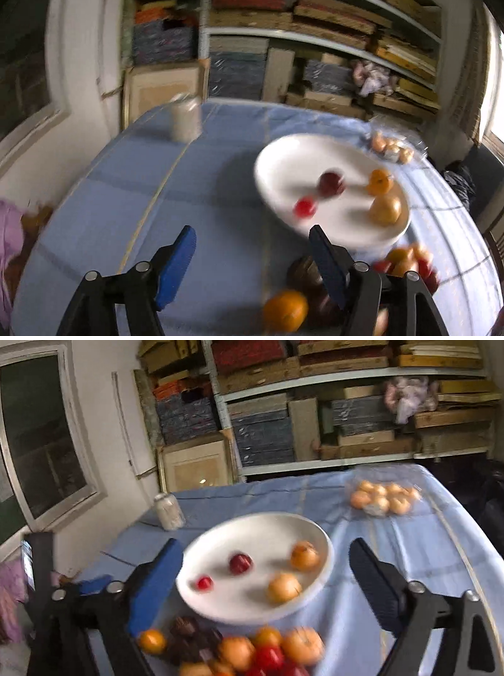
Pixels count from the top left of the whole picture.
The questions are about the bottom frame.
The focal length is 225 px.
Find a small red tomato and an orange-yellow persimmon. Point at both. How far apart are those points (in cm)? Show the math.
Small red tomato: pixel (205, 584), depth ≈ 31.3 cm
Orange-yellow persimmon: pixel (304, 555), depth ≈ 32.0 cm
Difference across the image ≈ 15.9 cm
Depth difference = 32.0 - 31.3 = 0.7 cm
Distance = √(difference across the image² + depth difference²) = √(15.9² + 0.7²) = 15.9 cm
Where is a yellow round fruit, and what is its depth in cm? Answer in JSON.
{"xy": [284, 587], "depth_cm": 26.2}
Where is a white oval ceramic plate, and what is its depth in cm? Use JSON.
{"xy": [269, 528], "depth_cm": 43.9}
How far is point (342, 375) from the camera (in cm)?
113.5
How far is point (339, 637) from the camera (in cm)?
20.7
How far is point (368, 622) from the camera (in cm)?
21.6
